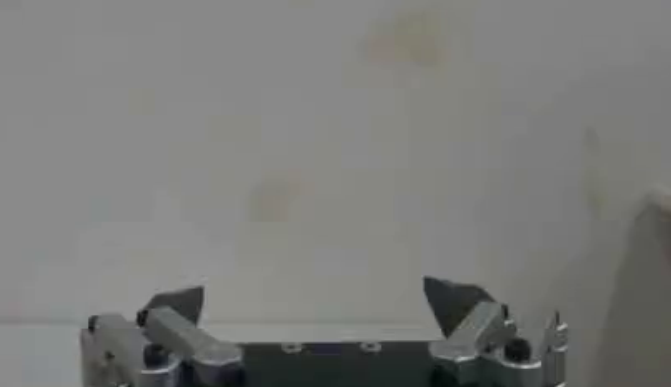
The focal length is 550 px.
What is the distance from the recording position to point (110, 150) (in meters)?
0.557

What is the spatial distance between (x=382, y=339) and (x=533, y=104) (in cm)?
30.3

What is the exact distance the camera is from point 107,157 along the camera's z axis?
55.8 centimetres

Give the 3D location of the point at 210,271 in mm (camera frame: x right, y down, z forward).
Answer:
(-139, 85, 596)

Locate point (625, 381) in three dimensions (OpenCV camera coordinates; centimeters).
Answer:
(34.4, 22.2, 68.6)

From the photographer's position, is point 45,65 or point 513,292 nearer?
point 45,65

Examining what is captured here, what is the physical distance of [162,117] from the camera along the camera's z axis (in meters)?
0.557

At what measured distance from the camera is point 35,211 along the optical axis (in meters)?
0.560

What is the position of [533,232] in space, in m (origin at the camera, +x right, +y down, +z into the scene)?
(0.222, 0.043, 0.635)

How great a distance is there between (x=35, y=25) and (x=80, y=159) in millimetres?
144

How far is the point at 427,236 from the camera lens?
24.41 inches

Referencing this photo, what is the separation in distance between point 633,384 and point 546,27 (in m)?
0.436

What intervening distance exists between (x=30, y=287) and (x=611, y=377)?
68.1 centimetres

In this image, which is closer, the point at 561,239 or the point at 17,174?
the point at 17,174

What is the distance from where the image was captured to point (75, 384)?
1.541ft

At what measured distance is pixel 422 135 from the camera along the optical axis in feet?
1.954

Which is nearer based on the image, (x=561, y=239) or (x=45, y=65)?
(x=45, y=65)

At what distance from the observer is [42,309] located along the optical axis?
0.581 meters

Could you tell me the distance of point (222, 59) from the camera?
1.811ft

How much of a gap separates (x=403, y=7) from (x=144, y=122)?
29.8 cm

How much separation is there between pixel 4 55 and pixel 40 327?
0.290 meters
